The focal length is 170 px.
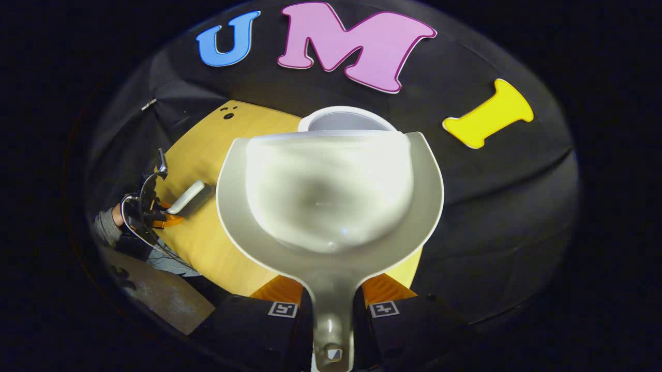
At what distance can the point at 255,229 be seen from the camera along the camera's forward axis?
141 mm

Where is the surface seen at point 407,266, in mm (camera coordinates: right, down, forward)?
(240, 277, 435)

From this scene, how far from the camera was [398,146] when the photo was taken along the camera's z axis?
166 millimetres

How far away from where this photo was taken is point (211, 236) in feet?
1.207

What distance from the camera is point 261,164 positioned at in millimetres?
167

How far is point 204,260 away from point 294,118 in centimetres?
69.9

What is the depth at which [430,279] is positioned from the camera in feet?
1.524

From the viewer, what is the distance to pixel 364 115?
0.369 metres

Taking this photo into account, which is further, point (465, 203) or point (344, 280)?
point (465, 203)

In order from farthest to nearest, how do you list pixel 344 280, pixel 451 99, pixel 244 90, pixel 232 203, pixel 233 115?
pixel 233 115 → pixel 244 90 → pixel 451 99 → pixel 232 203 → pixel 344 280

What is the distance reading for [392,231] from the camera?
0.144 metres

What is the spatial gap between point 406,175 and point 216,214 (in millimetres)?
496

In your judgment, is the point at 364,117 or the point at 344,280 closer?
the point at 344,280

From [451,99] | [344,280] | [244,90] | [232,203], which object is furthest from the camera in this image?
[244,90]

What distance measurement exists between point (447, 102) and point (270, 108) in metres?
0.667

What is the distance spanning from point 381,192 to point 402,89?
1.143 ft

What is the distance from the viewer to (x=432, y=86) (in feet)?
0.851

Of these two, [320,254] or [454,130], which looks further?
[454,130]

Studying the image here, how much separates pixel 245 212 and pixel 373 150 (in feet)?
0.490

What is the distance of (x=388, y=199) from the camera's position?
0.521 ft

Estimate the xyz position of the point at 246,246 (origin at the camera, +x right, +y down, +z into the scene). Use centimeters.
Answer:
(-6.7, 5.0, 11.1)

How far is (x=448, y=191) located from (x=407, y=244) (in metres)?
0.680

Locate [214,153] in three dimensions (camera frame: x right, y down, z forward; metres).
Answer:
(-0.440, -0.158, 0.494)
